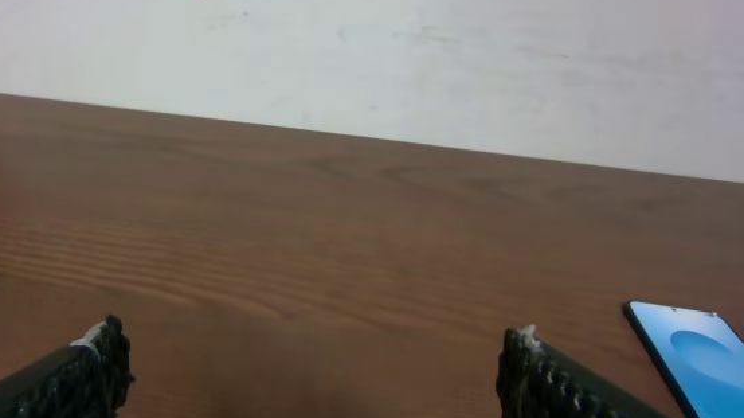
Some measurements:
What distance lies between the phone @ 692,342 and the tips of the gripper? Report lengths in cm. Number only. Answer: 36.9
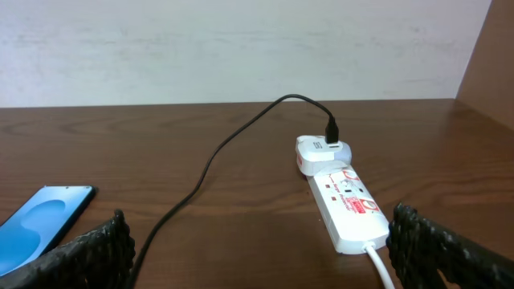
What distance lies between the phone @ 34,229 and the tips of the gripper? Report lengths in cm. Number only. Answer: 32.1
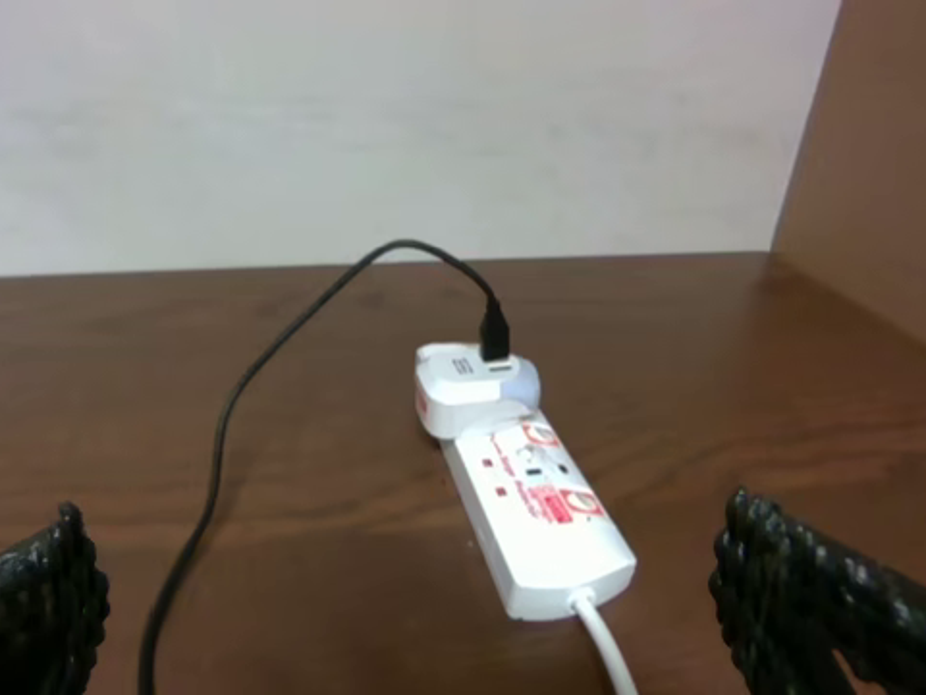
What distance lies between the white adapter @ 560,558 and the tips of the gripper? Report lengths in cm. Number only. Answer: 21.3
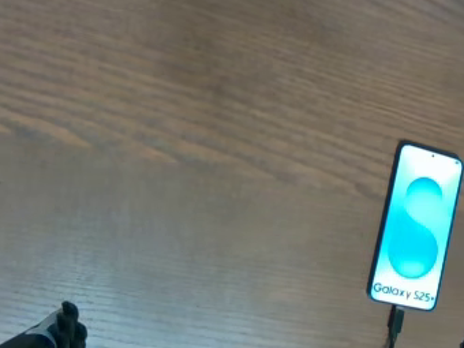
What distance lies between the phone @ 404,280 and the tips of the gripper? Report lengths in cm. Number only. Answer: 37.0
